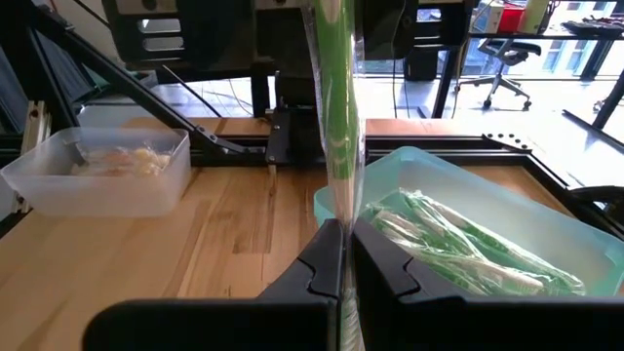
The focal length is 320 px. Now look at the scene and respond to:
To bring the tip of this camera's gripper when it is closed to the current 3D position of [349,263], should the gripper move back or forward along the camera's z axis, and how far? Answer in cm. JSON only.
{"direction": "back", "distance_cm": 1.8}

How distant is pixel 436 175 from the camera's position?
424mm

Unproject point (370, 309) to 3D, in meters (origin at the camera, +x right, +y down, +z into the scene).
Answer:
(0.012, 0.032, 0.076)

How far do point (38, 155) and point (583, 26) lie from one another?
265.4cm

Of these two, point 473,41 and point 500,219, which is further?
point 473,41

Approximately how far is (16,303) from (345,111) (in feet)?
1.261

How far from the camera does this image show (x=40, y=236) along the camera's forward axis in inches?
14.53

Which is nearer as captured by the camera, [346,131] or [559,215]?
[346,131]

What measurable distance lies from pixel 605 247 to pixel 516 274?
99 millimetres

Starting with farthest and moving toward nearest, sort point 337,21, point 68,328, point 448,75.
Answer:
point 448,75 > point 68,328 > point 337,21

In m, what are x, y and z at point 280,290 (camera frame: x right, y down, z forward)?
(-0.007, 0.022, 0.060)

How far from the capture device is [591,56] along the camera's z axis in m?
3.341

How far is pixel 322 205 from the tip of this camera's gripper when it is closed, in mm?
226

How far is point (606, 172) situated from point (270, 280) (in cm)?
260.3

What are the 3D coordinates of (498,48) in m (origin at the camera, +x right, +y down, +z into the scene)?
(1.632, -1.153, 2.844)

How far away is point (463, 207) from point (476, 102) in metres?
3.061

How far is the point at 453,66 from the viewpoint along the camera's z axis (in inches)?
92.20

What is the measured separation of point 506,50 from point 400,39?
10.722 feet

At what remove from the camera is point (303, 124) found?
0.480m

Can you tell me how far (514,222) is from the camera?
14.21 inches

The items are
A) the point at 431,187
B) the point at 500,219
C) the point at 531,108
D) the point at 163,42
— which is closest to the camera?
the point at 163,42

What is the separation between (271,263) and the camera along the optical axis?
34.8cm

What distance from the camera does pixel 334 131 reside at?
101 millimetres

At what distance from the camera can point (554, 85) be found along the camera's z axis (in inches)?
134.05

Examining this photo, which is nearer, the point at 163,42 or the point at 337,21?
the point at 337,21

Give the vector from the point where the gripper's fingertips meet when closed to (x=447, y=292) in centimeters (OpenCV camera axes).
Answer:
(1.3, 0.3, -5.1)

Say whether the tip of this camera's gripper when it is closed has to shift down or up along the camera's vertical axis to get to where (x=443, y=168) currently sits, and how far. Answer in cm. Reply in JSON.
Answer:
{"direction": "up", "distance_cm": 2.8}
